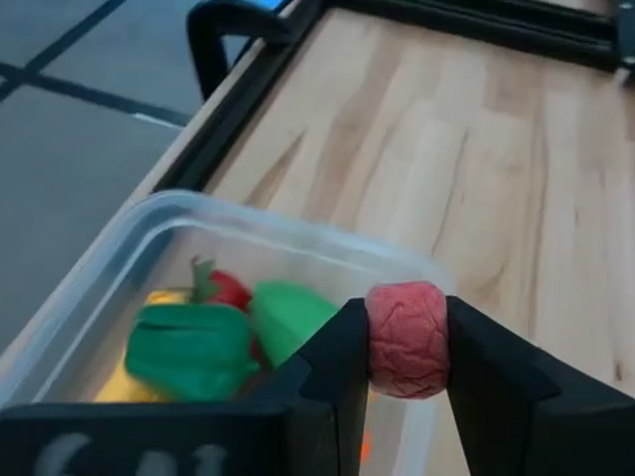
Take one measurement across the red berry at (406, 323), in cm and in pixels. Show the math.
Actual size ≈ 2.6 cm
Endpoints: (405, 283), (410, 398)
Apparent size = √((410 - 405)² + (398 - 283)²) = 115 px
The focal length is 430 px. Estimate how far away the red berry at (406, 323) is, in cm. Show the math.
Distance from the camera = focal length · actual size / apparent size = 430 · 2.6 / 115 = 9.7 cm
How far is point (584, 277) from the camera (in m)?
0.298
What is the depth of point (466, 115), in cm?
38.5
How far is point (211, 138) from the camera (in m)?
0.331
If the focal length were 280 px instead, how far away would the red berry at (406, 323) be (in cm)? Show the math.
Distance from the camera = focal length · actual size / apparent size = 280 · 2.6 / 115 = 6.3 cm
